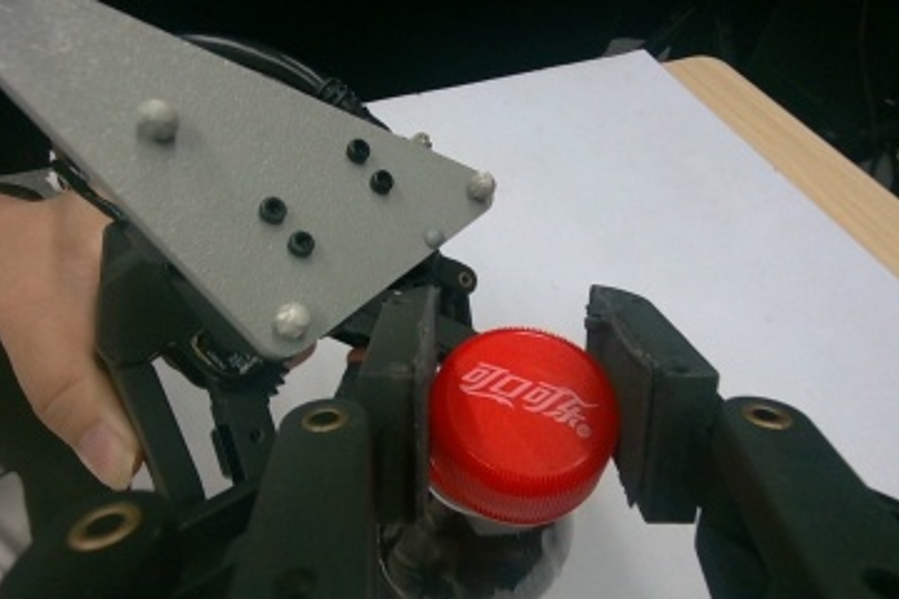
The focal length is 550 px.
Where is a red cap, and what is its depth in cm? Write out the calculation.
Position in the image: (525, 410)
Endpoints: (524, 330), (524, 522)
Apparent span = 522 − 330 = 192 px
Real span ≈ 2.9 cm
Depth = focal length × real span / apparent span = 550 × 2.9 / 192 = 8.3 cm
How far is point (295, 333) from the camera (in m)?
0.096
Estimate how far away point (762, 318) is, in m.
0.353
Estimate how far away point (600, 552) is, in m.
0.262
